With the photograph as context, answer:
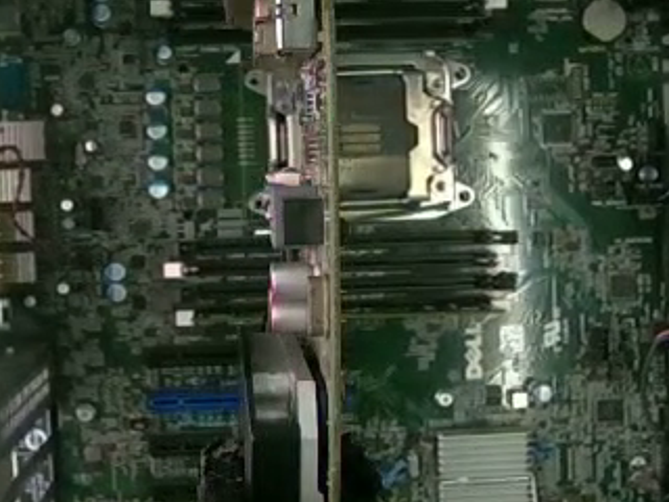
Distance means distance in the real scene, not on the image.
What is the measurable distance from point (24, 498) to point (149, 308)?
10.0 centimetres

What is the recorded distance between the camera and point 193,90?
36.7cm

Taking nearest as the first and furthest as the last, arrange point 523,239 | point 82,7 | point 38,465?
point 38,465, point 82,7, point 523,239

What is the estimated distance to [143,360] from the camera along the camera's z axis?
37.0 centimetres

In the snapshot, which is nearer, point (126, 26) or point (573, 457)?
point (126, 26)

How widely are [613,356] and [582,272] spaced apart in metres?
0.042

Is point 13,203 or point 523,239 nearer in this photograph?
point 13,203

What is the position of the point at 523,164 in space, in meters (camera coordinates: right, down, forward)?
(0.086, -0.040, 0.390)

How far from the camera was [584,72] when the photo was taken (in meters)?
0.392

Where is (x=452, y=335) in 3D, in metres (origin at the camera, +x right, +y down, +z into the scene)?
(0.054, 0.039, 0.389)

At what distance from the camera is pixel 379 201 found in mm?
378

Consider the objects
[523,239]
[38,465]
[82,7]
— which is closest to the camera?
[38,465]

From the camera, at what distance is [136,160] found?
36.6cm

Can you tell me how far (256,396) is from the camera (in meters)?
0.137

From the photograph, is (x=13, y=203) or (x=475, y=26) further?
(x=475, y=26)

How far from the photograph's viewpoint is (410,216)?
38.1cm

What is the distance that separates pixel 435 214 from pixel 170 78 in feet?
0.445

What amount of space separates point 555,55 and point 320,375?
0.290 meters

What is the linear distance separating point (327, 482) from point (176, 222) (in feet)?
0.820

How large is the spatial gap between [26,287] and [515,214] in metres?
0.225

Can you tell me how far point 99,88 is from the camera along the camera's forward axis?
36.3 centimetres

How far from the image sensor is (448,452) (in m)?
0.387

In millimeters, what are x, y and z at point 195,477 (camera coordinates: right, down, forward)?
(-64, 104, 376)
